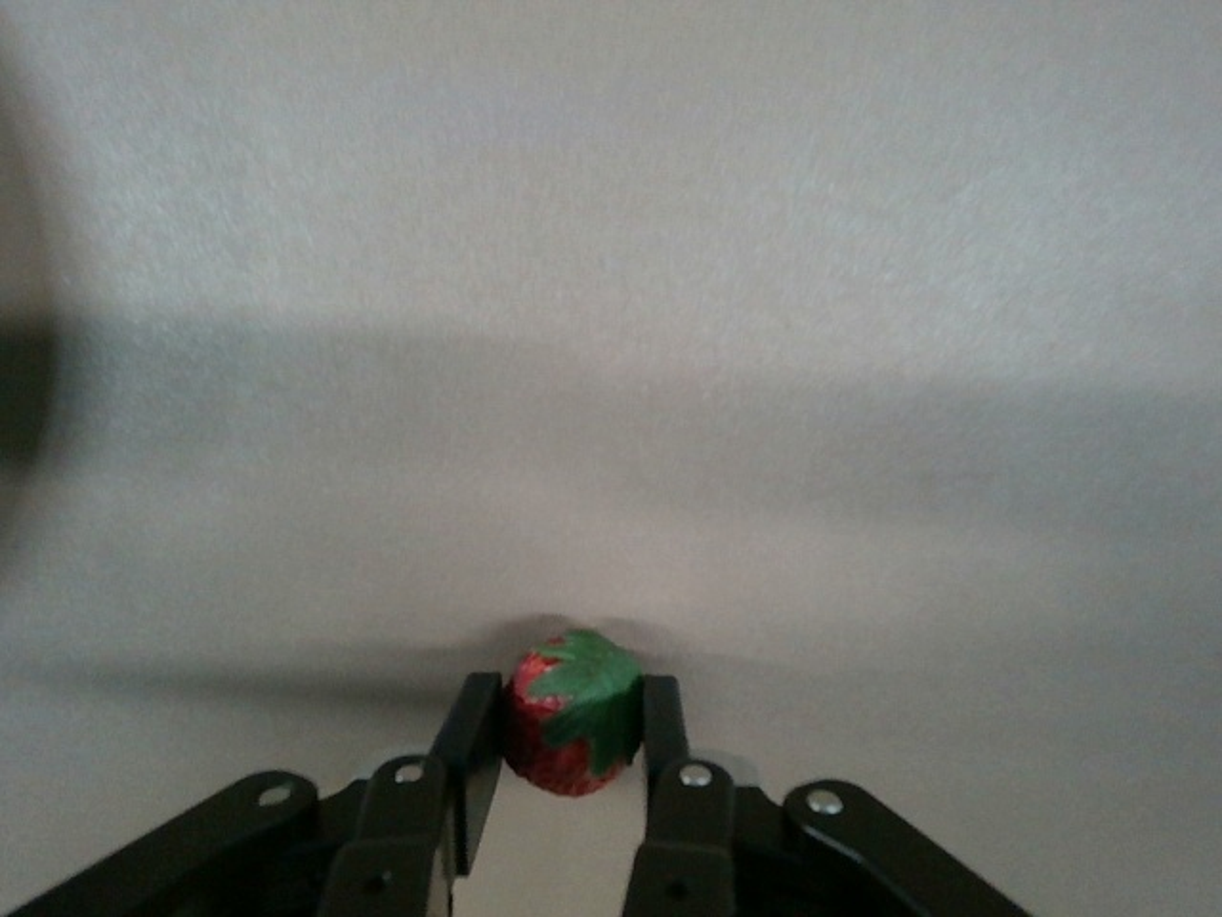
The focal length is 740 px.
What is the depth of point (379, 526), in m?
0.160
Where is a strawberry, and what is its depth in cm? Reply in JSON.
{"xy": [569, 717], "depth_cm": 14.1}
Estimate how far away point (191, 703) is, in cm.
16.6
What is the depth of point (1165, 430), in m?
0.164
